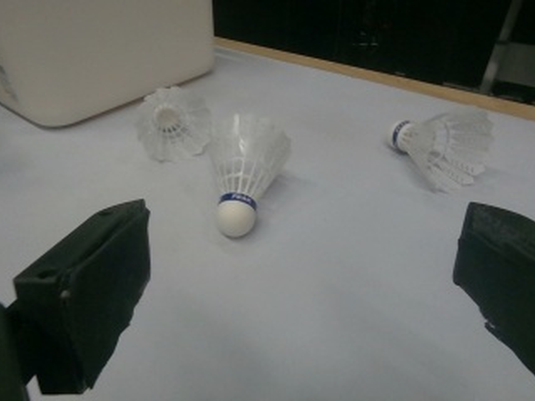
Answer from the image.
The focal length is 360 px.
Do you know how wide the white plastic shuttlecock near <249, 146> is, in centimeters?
4.5 centimeters.
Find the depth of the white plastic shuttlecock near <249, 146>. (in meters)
0.248 meters.
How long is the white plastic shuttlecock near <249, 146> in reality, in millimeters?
72 millimeters.
